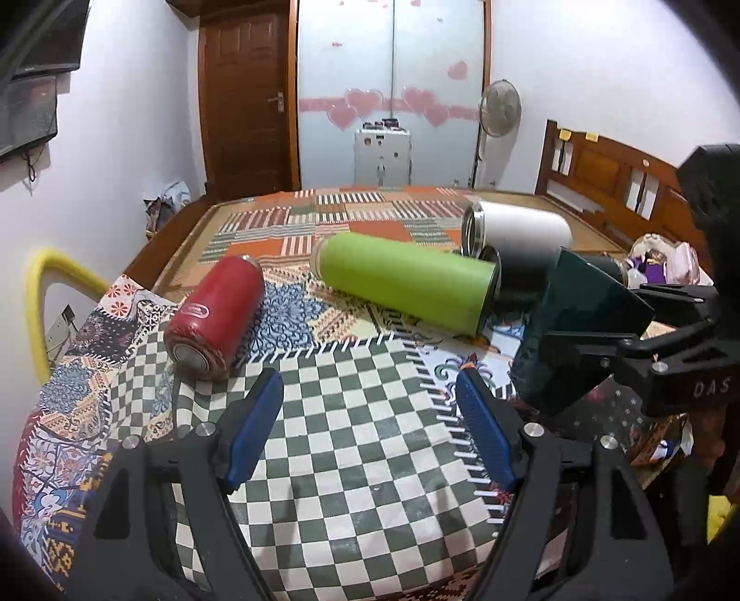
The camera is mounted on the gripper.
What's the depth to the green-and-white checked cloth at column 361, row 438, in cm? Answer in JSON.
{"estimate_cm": 16.4}
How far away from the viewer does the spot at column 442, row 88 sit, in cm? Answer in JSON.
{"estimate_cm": 170.1}
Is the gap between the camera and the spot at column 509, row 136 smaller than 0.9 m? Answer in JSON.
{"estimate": false}
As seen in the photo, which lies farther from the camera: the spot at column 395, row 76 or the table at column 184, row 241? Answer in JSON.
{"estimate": "spot at column 395, row 76"}
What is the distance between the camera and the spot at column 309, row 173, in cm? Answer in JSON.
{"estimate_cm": 196.5}
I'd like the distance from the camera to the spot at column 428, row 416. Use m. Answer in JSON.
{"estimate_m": 0.177}
